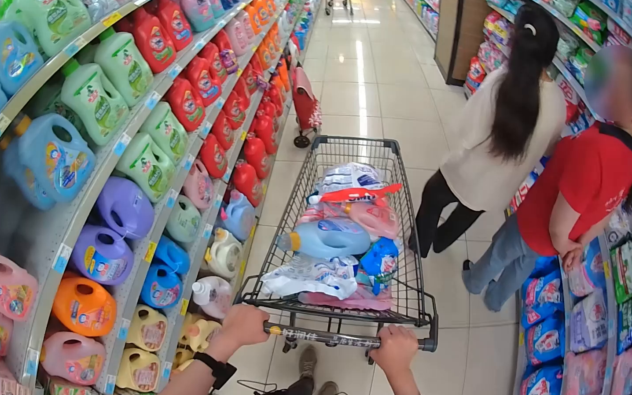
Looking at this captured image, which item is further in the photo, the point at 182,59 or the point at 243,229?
the point at 243,229

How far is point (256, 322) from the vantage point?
21.20 inches

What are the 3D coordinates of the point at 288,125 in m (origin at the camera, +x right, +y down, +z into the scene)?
(-0.239, -0.657, 2.404)

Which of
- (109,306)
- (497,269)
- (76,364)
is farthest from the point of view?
(497,269)

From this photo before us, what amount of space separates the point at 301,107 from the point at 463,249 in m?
1.508

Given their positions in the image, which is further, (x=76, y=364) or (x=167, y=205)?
(x=167, y=205)

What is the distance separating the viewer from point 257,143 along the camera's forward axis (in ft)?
5.582

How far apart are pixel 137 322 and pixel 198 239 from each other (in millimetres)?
510

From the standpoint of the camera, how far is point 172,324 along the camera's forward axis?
97.7 cm

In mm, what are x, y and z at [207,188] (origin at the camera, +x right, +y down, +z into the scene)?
(-544, -46, 1285)

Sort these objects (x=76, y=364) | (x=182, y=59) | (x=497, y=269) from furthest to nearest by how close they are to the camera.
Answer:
(x=497, y=269) > (x=182, y=59) > (x=76, y=364)

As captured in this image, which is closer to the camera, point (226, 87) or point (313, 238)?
point (313, 238)

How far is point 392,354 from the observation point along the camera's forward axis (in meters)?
0.480

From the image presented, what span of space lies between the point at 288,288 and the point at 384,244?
0.427 metres

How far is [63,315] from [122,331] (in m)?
0.249

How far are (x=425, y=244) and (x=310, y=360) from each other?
36.27 inches

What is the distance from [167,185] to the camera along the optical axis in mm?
935

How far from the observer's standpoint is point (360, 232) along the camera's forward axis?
0.918 meters

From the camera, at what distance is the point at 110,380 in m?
0.544

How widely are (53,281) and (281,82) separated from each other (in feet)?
7.365

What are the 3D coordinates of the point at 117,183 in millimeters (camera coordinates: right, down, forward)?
(-640, -49, 709)

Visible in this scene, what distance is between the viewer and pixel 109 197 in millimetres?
672

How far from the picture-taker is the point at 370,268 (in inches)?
36.49
